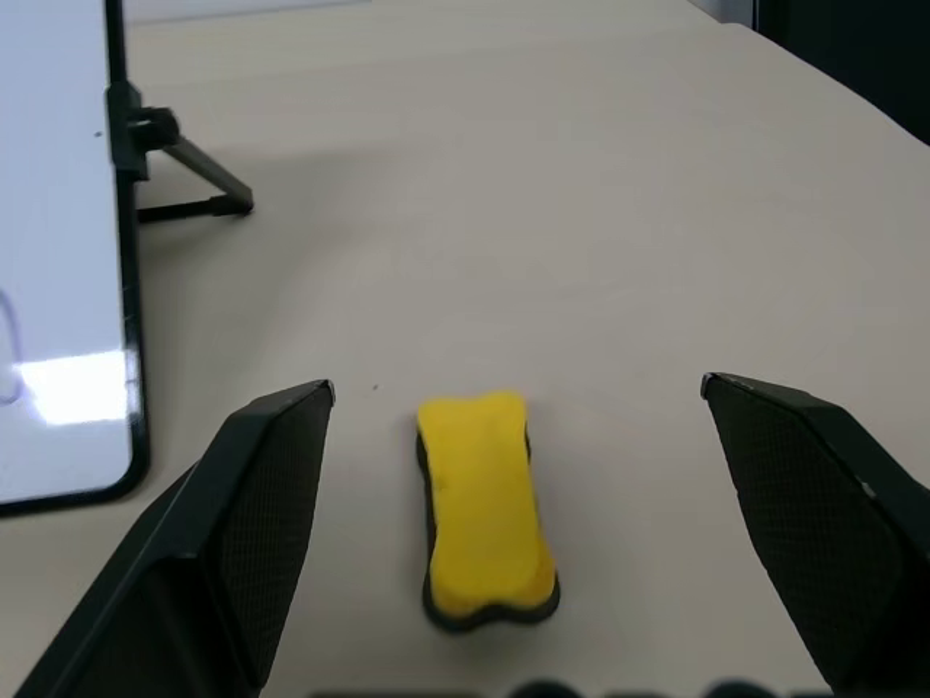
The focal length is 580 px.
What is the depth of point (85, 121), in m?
0.230
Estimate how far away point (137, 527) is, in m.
0.062
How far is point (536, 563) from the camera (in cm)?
15.7
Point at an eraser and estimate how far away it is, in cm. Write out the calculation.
Location: (483, 505)
Endpoints: (468, 398), (494, 622)
Apparent size = √((494 - 468)² + (622 - 398)²) = 226 px
Real size ≈ 7.0 cm
Distance = focal length × real size / apparent size = 580 × 7.0 / 226 = 18.0 cm
